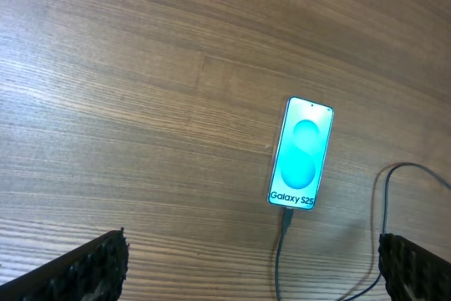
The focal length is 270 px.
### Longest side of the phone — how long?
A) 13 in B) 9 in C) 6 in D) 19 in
C

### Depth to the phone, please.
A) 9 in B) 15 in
B

